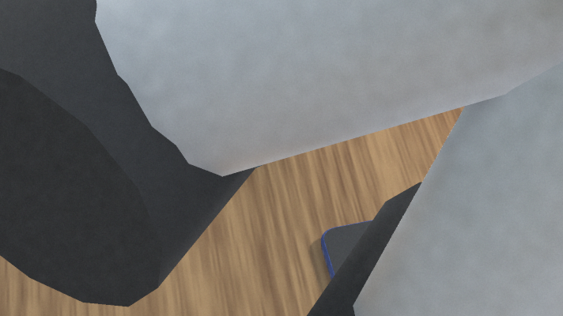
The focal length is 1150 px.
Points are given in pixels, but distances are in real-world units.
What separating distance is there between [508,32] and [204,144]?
0.380ft

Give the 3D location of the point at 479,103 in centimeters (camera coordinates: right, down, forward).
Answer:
(5.4, -1.5, 31.1)

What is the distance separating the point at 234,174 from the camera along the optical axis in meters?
0.388

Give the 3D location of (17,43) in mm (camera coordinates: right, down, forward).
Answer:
(-79, -34, 344)

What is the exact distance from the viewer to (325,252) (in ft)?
2.134

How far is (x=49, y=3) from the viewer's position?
1.173 feet

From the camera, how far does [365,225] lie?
0.662m

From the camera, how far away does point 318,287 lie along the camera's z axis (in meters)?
0.641

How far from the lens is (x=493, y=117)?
299 mm

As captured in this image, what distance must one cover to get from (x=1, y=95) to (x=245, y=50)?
3.32 inches

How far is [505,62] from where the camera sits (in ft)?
0.883

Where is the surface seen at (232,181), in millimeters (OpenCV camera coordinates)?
(-16, 8, 390)

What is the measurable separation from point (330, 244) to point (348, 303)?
0.772ft

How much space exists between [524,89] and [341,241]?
0.377 meters

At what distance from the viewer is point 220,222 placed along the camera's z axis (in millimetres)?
681

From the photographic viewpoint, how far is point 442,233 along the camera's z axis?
333 millimetres
